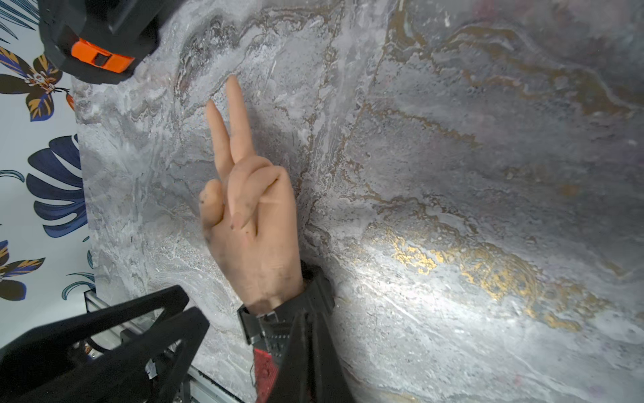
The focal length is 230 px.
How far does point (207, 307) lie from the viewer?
10.89 inches

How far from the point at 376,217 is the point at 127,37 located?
32.3 centimetres

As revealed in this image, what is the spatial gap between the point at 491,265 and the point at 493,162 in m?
0.057

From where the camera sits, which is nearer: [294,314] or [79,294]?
[294,314]

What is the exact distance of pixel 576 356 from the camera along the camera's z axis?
120mm

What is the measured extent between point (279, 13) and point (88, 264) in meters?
0.667

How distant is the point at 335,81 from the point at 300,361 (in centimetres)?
16.8

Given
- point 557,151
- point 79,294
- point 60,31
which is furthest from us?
point 79,294

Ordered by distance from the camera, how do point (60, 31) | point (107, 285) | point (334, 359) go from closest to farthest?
point (334, 359) < point (60, 31) < point (107, 285)

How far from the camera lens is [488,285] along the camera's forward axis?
5.35 inches

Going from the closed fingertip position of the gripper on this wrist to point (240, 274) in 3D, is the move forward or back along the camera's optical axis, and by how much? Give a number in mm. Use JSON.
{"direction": "forward", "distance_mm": 66}

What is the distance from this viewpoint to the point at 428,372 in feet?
0.514

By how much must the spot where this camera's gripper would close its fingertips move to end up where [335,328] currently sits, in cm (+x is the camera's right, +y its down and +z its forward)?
(1.9, 5.2, 9.5)

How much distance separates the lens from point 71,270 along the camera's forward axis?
0.507m

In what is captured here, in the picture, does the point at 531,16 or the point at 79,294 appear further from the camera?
the point at 79,294

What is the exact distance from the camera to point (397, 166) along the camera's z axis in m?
0.156

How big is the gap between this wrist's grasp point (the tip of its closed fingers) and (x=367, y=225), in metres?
0.091

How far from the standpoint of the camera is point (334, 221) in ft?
0.600

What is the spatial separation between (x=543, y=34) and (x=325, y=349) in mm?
176

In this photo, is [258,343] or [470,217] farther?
[258,343]

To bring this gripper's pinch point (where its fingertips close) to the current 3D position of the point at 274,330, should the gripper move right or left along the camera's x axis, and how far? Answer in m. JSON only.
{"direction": "left", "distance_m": 0.026}

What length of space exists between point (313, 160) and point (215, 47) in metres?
0.162

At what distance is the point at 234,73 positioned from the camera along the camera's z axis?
0.736 ft

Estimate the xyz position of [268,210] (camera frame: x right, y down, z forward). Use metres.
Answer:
(-0.029, 0.008, 0.148)

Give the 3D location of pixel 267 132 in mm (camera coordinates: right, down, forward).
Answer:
(-42, -56, 210)

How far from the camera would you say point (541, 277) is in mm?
124

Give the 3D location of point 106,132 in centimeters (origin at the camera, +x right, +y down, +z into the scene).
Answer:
(-35.0, -10.3, 38.3)
